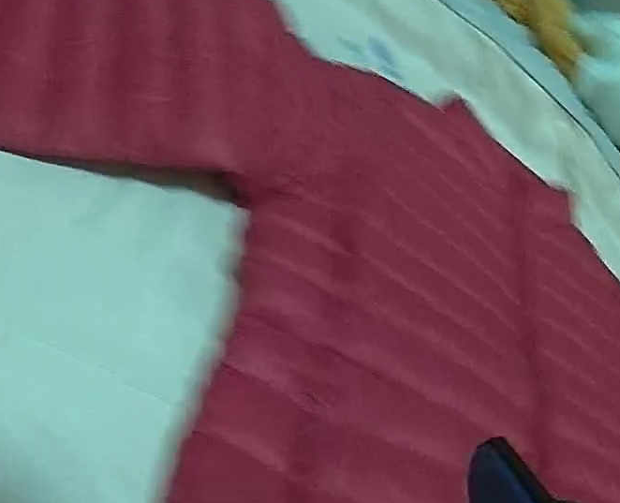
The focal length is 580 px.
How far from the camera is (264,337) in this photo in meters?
0.261

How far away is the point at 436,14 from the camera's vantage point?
2.171ft

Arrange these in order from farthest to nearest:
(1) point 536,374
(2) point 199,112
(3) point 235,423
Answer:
(1) point 536,374
(2) point 199,112
(3) point 235,423

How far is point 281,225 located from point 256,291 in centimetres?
5.1

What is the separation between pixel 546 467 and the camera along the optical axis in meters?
0.311

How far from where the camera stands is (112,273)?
0.262 m

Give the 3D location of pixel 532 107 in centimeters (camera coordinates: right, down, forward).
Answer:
(29.1, -18.7, 69.3)

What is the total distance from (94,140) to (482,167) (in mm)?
333

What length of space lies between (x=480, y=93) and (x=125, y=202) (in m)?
0.535

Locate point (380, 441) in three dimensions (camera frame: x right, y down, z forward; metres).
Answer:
(0.035, 0.088, 0.258)

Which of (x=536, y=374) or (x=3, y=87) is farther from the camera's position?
(x=536, y=374)

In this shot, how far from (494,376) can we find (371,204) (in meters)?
0.127

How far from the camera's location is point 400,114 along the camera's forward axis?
0.416 metres

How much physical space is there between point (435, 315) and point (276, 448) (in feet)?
0.460

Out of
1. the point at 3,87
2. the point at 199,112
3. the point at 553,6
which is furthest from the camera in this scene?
the point at 553,6

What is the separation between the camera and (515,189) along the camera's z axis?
1.692 feet

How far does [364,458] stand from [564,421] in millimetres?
175

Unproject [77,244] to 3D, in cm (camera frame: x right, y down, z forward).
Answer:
(-11.1, -0.4, 26.1)

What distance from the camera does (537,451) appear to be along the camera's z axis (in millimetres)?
314

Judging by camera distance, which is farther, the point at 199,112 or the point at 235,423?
the point at 199,112

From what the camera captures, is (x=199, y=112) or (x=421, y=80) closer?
(x=199, y=112)

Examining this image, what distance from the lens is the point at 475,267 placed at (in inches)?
14.84

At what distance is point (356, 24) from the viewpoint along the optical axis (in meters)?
0.623
